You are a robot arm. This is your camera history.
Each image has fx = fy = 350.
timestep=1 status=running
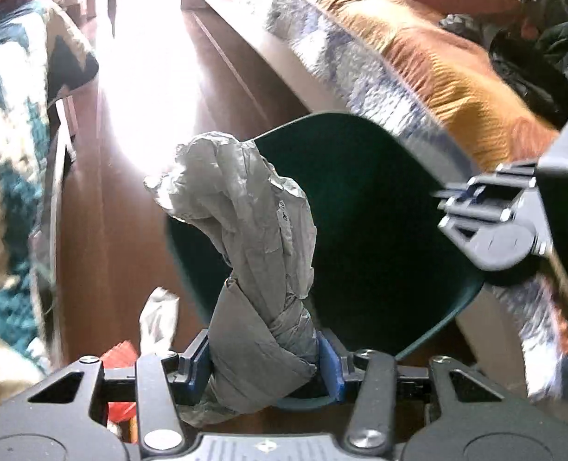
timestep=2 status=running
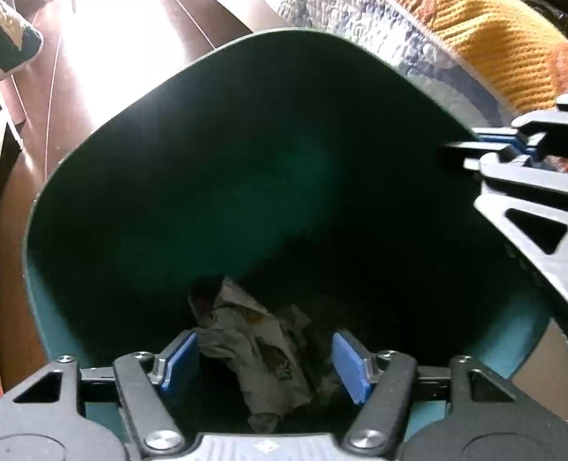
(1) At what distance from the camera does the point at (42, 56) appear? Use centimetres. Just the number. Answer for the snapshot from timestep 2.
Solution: 72.6
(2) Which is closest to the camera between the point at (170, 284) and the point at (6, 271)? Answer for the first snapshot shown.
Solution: point at (6, 271)
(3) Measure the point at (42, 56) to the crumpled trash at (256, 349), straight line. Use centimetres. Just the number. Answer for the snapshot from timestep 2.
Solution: 100.6
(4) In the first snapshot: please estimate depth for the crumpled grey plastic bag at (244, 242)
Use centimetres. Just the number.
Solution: 11.5
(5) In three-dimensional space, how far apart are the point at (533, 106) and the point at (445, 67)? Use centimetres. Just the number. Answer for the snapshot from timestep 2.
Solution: 7.7
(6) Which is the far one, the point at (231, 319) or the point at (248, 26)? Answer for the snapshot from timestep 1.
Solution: point at (248, 26)
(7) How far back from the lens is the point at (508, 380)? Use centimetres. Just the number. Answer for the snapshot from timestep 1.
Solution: 30.4
